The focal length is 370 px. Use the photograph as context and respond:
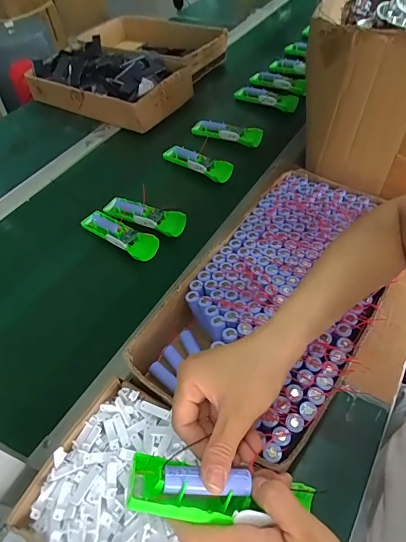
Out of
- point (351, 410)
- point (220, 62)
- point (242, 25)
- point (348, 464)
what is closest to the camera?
point (348, 464)

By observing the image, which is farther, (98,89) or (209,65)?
(209,65)

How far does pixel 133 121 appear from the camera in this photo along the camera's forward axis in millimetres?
796

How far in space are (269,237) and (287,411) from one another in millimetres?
249

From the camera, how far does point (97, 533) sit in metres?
0.337

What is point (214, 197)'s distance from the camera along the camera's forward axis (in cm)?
82.9

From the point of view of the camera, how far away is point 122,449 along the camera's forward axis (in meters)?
0.387

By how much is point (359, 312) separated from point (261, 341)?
0.203 m

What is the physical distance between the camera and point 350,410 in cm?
45.7

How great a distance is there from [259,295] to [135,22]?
91.9 centimetres

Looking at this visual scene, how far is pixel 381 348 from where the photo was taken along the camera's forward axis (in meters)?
0.513

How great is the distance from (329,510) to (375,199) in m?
0.427

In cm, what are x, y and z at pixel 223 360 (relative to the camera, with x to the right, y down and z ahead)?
(1.7, 7.1, 29.9)

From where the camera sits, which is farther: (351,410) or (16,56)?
(16,56)

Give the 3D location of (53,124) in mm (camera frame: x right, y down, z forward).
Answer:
(-357, -349, 896)

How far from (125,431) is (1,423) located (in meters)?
0.499

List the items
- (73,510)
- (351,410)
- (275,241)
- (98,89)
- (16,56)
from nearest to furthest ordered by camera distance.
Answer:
(73,510) → (351,410) → (275,241) → (98,89) → (16,56)

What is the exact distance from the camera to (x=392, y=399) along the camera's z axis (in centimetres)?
46.2

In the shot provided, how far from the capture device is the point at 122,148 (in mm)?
816

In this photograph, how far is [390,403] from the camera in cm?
45.8

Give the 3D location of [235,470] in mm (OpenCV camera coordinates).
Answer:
(25, 153, 288)

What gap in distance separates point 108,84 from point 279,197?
0.522 metres

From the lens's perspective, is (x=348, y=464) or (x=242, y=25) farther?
(x=242, y=25)
